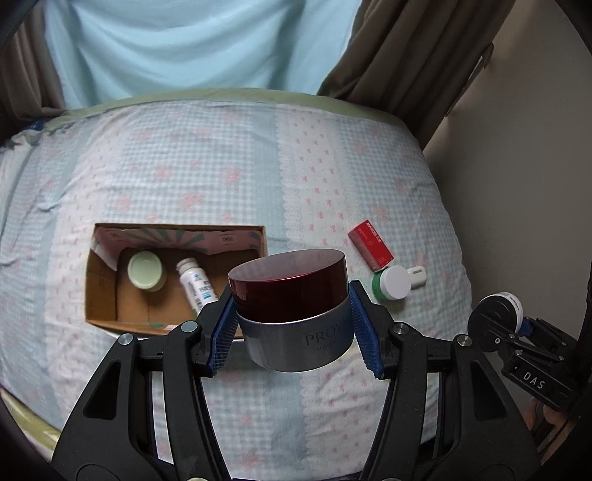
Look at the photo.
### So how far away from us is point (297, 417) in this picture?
12.2 in

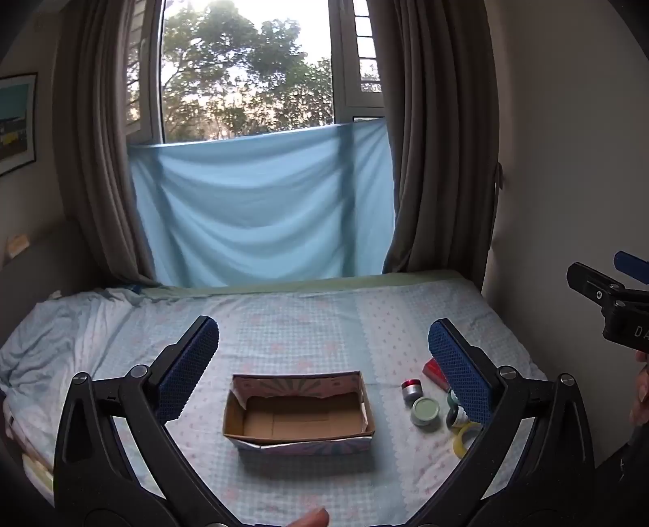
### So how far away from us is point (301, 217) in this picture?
45.4 in

